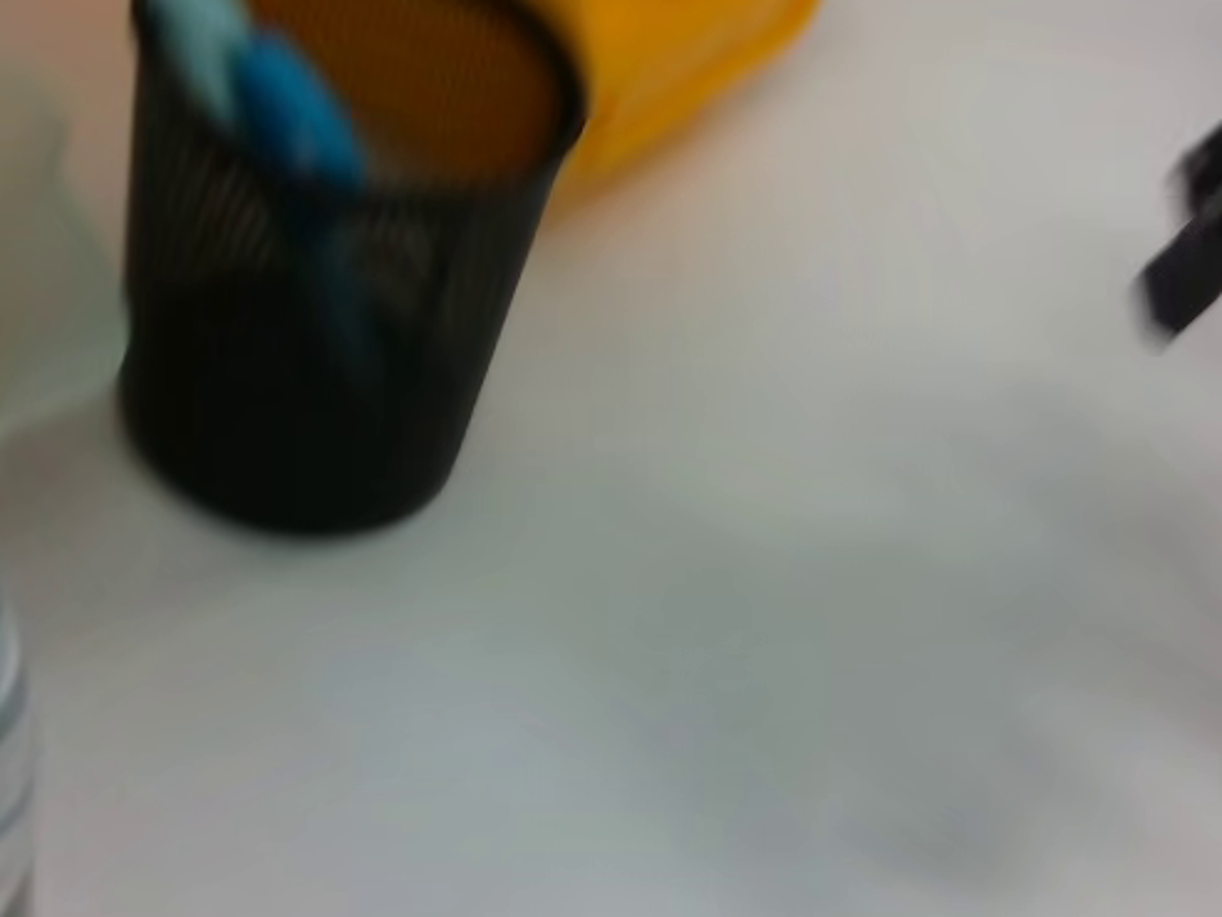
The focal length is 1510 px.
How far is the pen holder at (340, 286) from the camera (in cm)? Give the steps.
True size ≈ 7.8 cm
Opposite edges: (127, 239), (528, 252)
Apparent size = √((528 - 127)² + (252 - 239)²) = 401 px
Depth = focal length · true size / apparent size = 1510 · 7.8 / 401 = 29.4 cm
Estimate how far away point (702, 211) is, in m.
0.433
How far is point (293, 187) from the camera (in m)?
0.253
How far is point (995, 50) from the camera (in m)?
0.527
